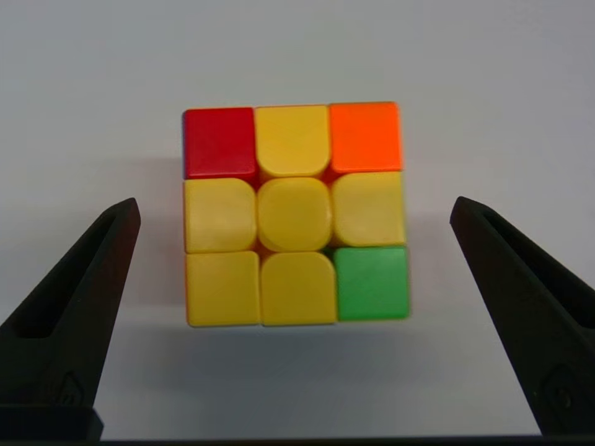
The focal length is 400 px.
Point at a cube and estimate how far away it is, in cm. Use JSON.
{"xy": [373, 290], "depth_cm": 10.4}
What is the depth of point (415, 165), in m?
0.167
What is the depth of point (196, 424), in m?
0.157
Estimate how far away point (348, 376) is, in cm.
15.9
